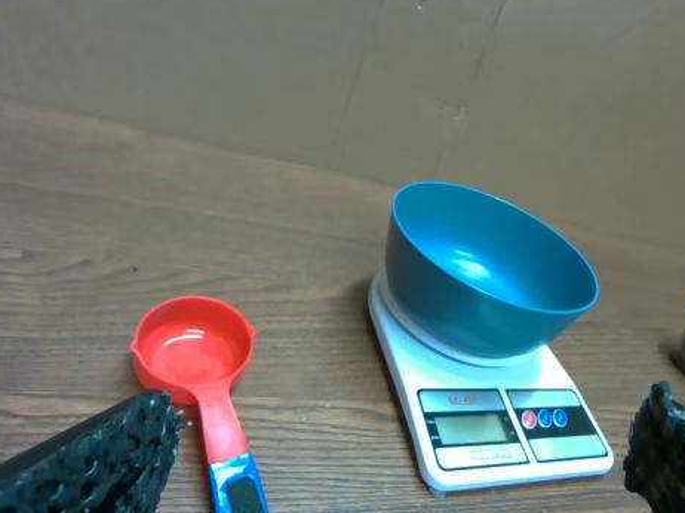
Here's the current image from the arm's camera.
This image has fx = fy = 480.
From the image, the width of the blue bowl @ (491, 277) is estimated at 13.5 cm.
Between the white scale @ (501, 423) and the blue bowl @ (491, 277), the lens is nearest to the white scale.
